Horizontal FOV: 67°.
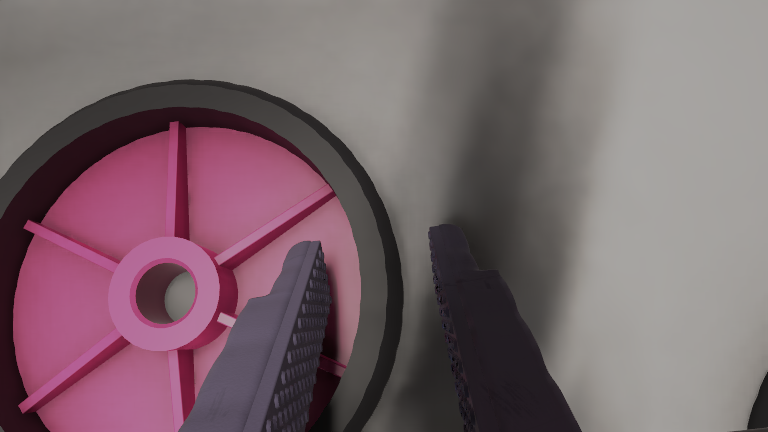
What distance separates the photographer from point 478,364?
0.116m

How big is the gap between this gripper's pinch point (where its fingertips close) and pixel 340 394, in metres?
0.047

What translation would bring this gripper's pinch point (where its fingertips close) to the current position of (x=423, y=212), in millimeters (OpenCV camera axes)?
(18, -19, 35)

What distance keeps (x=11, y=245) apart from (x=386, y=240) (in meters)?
0.152

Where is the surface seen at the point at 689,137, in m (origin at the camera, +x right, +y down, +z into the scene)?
(0.127, -0.033, 0.243)

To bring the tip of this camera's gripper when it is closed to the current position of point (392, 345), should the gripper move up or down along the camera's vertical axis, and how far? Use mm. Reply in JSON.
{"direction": "down", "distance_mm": 29}

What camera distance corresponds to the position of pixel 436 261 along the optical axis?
17.5 cm

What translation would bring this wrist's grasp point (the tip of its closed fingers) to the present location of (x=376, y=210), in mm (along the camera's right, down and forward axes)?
(-1, -19, 10)

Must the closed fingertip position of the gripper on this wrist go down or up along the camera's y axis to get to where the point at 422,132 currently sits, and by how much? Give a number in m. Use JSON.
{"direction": "up", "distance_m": 0.053}

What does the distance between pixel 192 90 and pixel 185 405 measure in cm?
12.1

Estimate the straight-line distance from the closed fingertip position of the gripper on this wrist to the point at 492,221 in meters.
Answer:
0.059

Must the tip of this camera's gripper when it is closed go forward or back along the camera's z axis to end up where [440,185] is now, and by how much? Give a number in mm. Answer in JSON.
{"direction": "forward", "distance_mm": 37}

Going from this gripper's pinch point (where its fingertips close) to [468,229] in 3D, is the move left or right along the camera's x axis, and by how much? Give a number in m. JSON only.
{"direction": "right", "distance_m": 0.037}

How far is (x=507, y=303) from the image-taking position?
0.138m

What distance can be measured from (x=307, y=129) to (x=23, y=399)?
15.3cm

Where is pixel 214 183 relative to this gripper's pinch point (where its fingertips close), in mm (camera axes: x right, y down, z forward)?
(-70, -31, 38)

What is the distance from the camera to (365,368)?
204 mm

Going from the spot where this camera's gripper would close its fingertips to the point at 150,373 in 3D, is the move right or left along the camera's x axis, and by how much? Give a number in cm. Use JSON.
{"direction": "left", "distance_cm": 9.1}

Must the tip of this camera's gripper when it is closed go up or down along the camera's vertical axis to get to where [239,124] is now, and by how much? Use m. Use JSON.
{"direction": "up", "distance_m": 0.055}

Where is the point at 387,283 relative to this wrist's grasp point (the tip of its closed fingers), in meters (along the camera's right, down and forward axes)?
(0.003, 0.007, 0.002)
